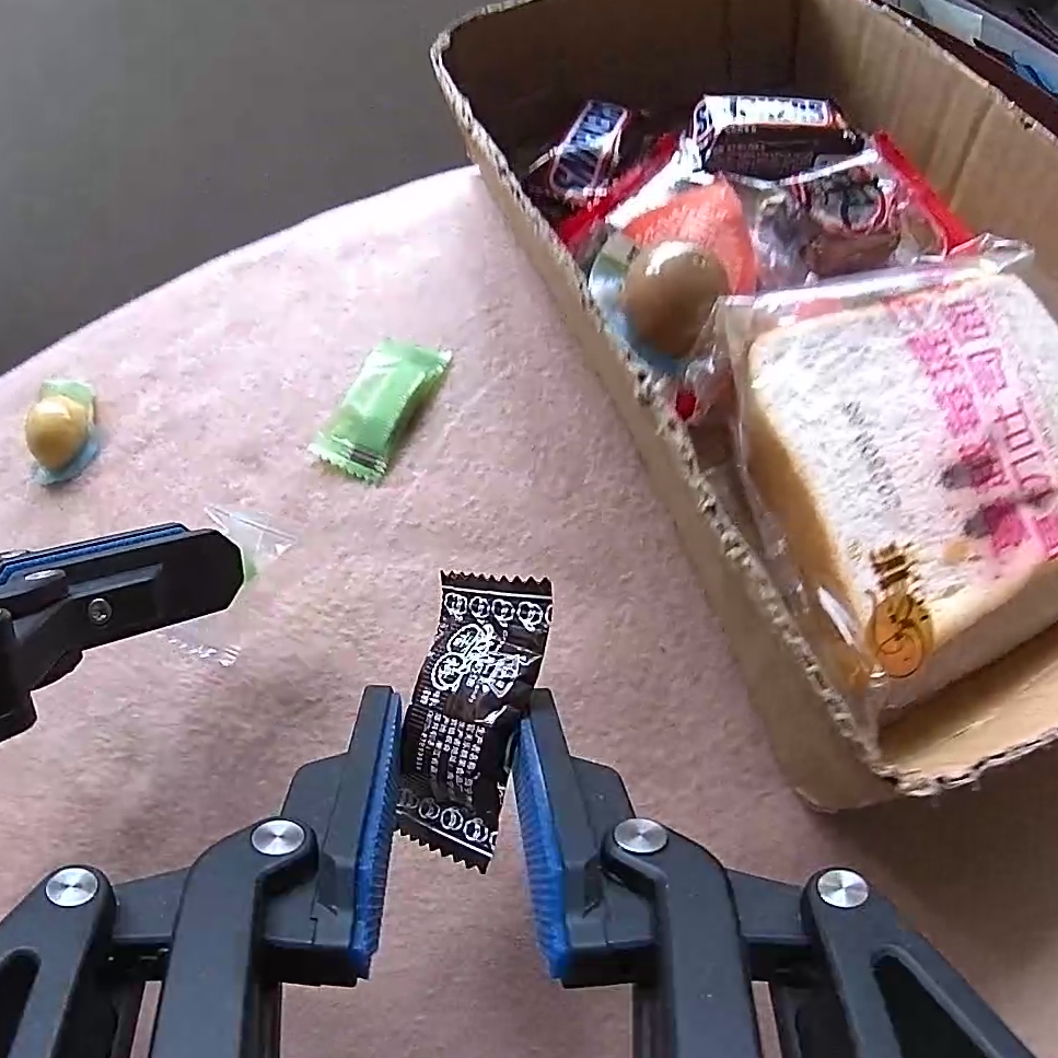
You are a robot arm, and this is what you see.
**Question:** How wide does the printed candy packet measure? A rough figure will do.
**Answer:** 0.02 metres

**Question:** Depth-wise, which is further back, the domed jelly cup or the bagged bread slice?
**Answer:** The domed jelly cup

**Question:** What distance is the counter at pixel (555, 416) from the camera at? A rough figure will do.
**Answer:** 0.19 metres

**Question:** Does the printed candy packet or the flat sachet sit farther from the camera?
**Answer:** The flat sachet

